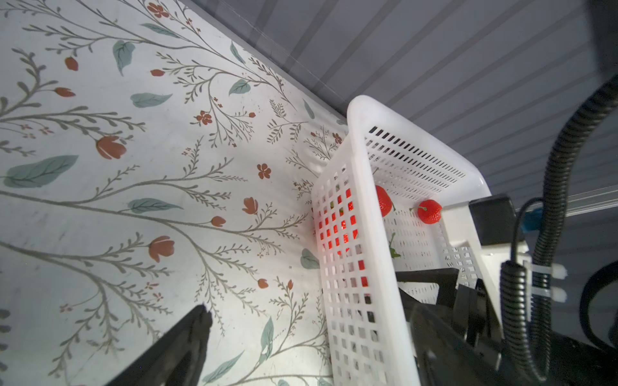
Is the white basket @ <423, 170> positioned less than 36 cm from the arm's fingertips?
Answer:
yep
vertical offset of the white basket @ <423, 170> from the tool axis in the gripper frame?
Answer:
down by 2.1 cm
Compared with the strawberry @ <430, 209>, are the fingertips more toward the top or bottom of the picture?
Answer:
bottom
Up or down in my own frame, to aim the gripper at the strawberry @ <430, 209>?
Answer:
down
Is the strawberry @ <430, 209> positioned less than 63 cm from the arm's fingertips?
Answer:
yep
